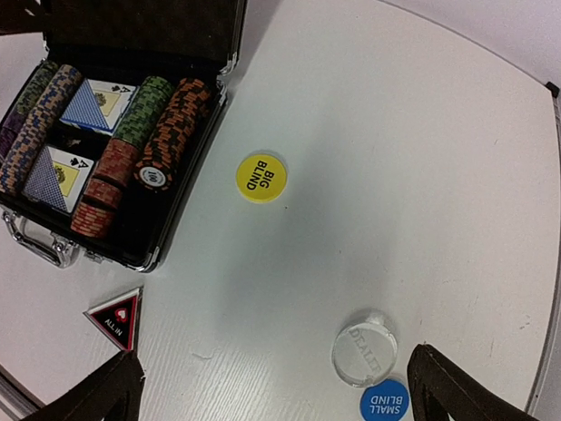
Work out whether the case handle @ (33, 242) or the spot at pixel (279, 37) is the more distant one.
spot at pixel (279, 37)

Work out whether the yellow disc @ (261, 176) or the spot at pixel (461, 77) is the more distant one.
spot at pixel (461, 77)

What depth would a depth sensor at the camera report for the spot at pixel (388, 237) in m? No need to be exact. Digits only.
0.30

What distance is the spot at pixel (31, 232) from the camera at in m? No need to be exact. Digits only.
0.28

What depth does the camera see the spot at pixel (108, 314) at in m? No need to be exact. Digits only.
0.26

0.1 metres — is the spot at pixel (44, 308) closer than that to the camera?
no

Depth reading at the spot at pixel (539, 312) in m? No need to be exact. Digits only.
0.28

